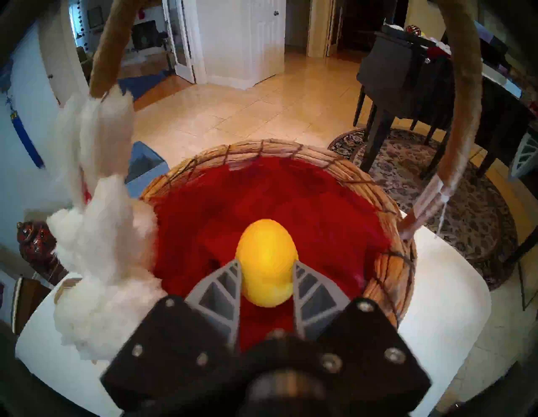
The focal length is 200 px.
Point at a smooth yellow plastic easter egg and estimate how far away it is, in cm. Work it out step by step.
Position in the image: (266, 259)
Endpoints: (259, 219), (276, 306)
Apparent span = √((276 − 259)² + (306 − 219)²) = 89 px
Physical span ≈ 5.5 cm
Depth = focal length × physical span ÷ apparent span = 200 × 5.5 ÷ 89 = 12.4 cm
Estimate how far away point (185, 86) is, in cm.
283.4
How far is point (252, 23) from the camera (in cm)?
221.2
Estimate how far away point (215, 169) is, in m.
0.20
